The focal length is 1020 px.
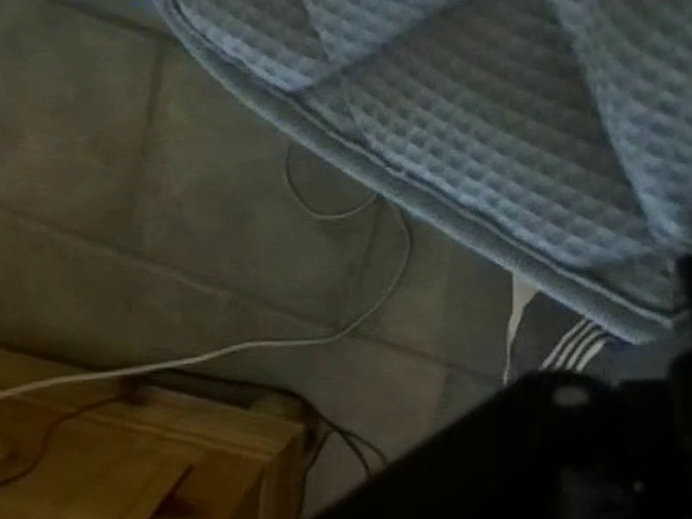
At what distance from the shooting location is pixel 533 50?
18.2 cm

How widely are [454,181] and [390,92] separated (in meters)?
0.02

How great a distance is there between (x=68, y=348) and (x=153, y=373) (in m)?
0.13

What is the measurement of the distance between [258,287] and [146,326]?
0.17 m

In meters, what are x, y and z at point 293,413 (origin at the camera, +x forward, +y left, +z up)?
(1.466, 0.066, -0.211)

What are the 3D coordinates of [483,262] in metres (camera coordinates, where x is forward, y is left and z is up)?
(1.312, -0.177, -0.004)

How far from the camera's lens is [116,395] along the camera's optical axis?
1.45 m

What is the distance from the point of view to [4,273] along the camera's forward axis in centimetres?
151.8

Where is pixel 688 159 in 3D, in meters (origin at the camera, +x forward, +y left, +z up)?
(0.163, -0.057, 0.017)

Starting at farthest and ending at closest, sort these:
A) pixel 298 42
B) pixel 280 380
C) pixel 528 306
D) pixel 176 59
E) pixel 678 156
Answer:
pixel 280 380 > pixel 176 59 > pixel 528 306 > pixel 298 42 > pixel 678 156

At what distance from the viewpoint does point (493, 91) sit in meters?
0.18

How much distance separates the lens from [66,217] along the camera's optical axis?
4.770 feet

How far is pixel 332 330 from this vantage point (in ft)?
4.62

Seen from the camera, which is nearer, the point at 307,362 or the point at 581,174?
the point at 581,174

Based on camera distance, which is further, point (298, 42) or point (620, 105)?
point (298, 42)

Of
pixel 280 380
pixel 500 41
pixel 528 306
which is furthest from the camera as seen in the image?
pixel 280 380

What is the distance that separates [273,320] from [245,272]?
0.08 m

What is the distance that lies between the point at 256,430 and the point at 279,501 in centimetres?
10.2

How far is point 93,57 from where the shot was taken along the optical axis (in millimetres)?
1344

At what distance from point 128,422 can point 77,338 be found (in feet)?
0.59

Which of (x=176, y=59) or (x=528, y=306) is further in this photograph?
(x=176, y=59)

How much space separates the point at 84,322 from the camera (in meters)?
1.51

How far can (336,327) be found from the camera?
1406mm
